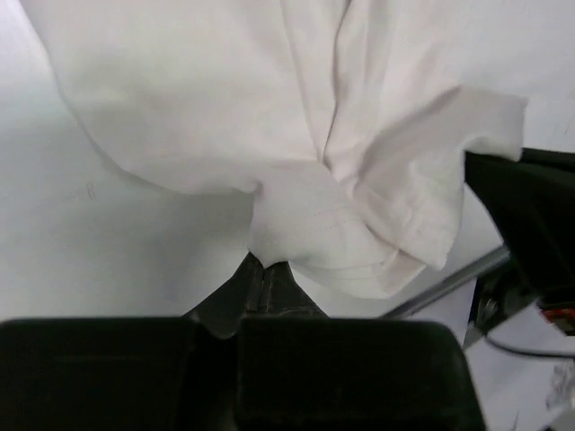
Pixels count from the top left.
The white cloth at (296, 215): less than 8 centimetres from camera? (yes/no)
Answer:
no
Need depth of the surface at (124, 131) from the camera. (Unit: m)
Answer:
0.173
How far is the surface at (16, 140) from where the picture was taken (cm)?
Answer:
15.7
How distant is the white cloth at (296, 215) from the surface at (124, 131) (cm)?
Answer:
9.7
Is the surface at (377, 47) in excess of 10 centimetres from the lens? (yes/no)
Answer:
yes
